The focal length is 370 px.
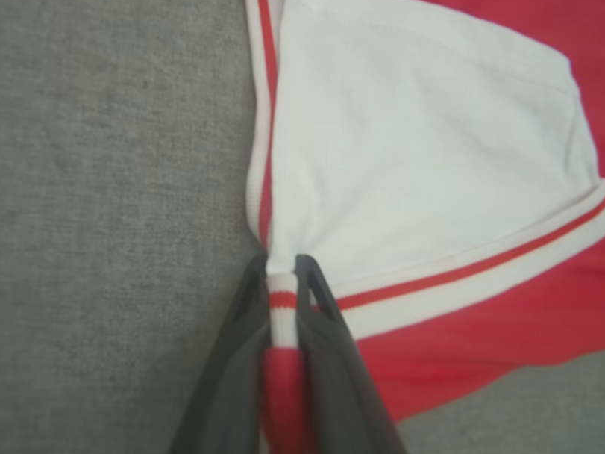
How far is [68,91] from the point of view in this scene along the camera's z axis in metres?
0.10

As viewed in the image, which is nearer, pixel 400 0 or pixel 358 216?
pixel 358 216

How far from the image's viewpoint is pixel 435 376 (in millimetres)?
120

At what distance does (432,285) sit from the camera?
0.12 metres

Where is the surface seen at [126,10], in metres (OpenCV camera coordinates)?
(-0.055, -0.067, 0.112)

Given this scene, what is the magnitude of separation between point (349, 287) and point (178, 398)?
56mm

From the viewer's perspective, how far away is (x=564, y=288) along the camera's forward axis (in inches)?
5.57

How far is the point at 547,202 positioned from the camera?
0.14 m

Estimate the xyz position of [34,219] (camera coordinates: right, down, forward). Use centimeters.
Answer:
(-6.8, -0.2, 8.9)

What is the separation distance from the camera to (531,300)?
0.14 meters

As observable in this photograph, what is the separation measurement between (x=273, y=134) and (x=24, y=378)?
9.1 centimetres

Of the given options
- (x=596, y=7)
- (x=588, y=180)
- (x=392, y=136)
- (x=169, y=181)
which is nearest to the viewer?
(x=169, y=181)

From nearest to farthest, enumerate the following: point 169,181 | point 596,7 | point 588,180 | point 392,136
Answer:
point 169,181, point 392,136, point 588,180, point 596,7

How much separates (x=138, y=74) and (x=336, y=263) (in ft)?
0.27

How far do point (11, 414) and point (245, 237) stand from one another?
0.07 m

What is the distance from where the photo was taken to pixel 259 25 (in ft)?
0.40

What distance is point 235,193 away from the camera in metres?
0.11

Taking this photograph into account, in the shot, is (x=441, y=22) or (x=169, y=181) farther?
(x=441, y=22)

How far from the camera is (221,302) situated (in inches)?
3.91

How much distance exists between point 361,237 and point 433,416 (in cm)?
6.3

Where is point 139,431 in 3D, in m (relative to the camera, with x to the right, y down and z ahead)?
(-0.040, 0.050, 0.086)

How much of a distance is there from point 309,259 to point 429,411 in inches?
2.70

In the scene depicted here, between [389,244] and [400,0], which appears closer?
[389,244]
